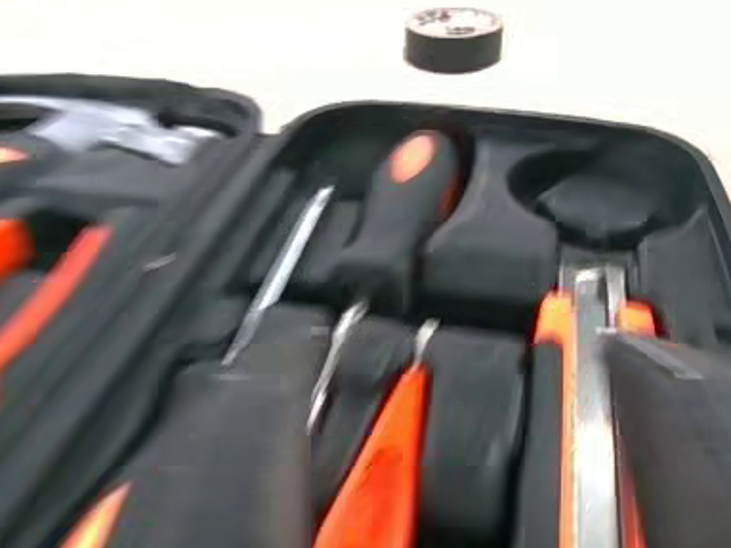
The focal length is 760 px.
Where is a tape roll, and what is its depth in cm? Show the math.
Location: (455, 41)
Edge pixels: (405, 40), (501, 40)
Span in pixels = 501 - 405 = 96 px
Actual span: about 4.7 cm
Distance from the camera = focal length * actual span / span in pixels = 760 * 4.7 / 96 = 37.2 cm
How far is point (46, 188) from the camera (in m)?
0.229
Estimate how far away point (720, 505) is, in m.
0.076
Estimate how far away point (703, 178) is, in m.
0.223
